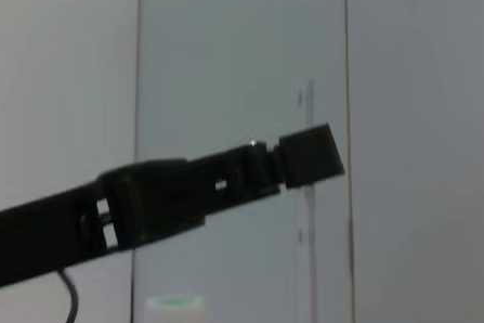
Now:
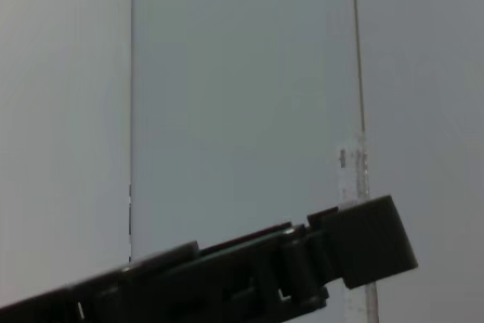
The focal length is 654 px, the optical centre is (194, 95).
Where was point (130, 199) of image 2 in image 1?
[136, 140]
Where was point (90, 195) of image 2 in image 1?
[98, 135]
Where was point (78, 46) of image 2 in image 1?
out of view
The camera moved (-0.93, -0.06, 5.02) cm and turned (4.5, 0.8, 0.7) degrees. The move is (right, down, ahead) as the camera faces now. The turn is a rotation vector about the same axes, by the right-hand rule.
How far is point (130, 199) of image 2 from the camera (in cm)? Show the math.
Match in image 1: (136, 140)
Lens distortion: small
Without the rotation = (136, 140) rotated by (-4.5, -0.8, -0.7) degrees = (127, 193)
Disparity in y = 193 − 199 = -6 px, too small to triangulate
Estimated depth ≈ 84.9 cm
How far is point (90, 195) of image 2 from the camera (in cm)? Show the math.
Match in image 1: (98, 135)
Lens distortion: small
Without the rotation = (98, 135) rotated by (-4.5, -0.8, -0.7) degrees = (89, 188)
Disparity in y = 188 − 195 = -7 px, too small to triangulate
Estimated depth ≈ 81.8 cm
